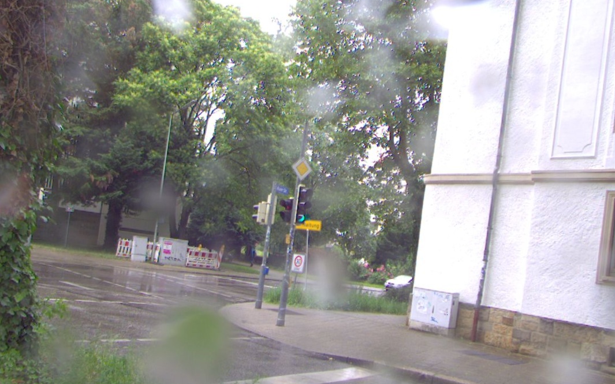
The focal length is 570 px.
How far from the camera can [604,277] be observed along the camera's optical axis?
11.4 metres

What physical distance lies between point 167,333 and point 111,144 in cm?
2520

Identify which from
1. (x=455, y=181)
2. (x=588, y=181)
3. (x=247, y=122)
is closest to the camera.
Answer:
(x=588, y=181)

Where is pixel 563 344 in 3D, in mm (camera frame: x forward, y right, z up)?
(11670, 5262, -3026)

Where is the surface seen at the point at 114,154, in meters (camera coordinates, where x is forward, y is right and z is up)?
(31.60, -10.77, 1.99)

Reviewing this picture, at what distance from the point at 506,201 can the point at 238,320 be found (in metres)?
6.85

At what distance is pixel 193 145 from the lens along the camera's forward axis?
33.2m

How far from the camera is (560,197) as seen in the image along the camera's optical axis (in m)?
12.4

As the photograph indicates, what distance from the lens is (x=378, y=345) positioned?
1134cm

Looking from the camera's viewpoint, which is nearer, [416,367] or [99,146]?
[416,367]

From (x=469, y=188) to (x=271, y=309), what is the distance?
254 inches

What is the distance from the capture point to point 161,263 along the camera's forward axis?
106 feet

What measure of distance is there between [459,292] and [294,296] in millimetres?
6159

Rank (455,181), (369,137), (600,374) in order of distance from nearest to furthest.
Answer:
(600,374)
(455,181)
(369,137)

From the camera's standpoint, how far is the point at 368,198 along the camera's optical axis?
69.6ft

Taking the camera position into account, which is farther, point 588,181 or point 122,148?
point 122,148

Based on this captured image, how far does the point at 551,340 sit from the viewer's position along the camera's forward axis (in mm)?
11870

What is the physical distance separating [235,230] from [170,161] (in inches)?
506

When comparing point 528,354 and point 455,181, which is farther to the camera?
point 455,181

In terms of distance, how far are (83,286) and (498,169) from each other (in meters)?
11.1

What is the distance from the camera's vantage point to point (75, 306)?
36.1 feet

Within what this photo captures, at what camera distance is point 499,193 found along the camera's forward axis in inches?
539

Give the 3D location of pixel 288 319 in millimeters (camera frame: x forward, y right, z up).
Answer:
(14316, -489, -3125)
